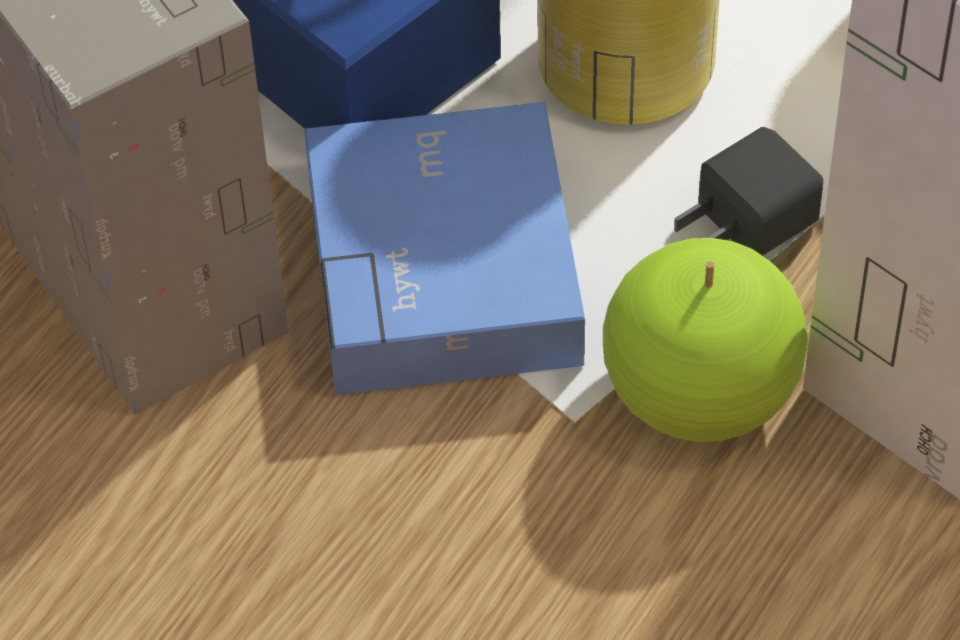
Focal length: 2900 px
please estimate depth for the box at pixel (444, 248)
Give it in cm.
92.5
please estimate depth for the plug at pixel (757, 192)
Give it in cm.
94.0
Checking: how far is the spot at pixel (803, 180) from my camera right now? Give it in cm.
94.2
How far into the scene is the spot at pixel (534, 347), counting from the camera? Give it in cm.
91.8
